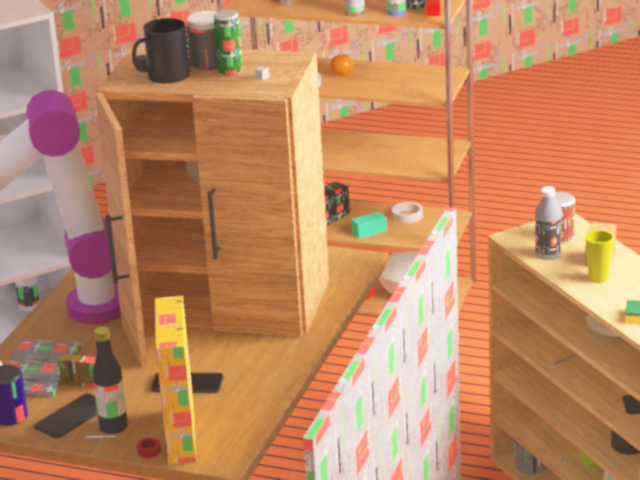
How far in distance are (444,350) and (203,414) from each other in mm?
760

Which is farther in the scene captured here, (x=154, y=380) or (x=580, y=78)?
(x=580, y=78)

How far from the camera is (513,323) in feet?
16.040

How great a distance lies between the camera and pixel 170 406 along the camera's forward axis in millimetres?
3746

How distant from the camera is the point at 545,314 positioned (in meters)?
4.661

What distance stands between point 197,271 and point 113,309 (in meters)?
0.240

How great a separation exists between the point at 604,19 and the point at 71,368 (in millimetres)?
3972

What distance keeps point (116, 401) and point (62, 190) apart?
1.814ft

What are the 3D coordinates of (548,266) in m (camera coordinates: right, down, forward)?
(0.553, 0.064, 4.601)

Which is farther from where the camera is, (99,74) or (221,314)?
(99,74)

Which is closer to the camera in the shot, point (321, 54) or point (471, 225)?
point (471, 225)

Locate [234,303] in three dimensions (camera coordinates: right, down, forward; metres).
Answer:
(-0.190, 0.141, 4.215)

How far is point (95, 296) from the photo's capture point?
431.7 cm

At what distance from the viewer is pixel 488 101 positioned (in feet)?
23.390

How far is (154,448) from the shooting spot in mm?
3830

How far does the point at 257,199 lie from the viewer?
4077mm

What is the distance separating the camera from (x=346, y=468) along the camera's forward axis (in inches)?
151.65

